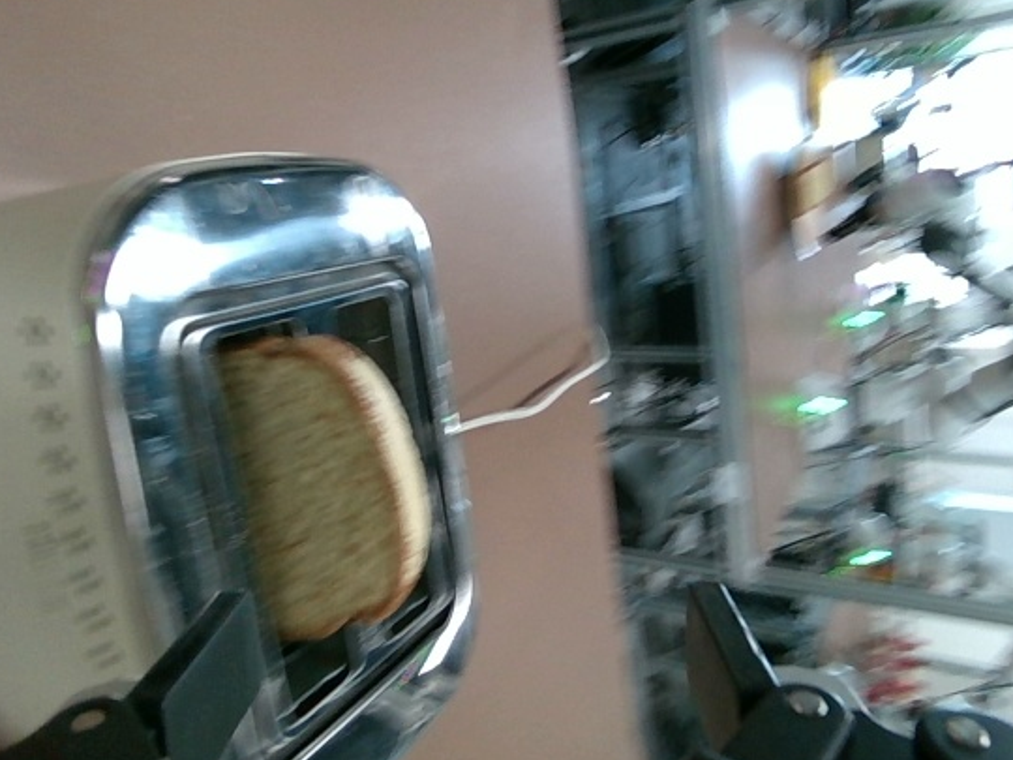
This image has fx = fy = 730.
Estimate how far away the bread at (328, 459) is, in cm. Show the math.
Physical span ≈ 9.8 cm
Edges: (307, 338), (357, 619)
Span in the image = √((357 - 307)² + (619 - 338)²) = 285 px
Depth = focal length · physical span / span in the image = 730 · 9.8 / 285 = 25.1 cm
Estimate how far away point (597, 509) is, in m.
0.863
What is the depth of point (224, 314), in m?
0.226
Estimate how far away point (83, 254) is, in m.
0.198
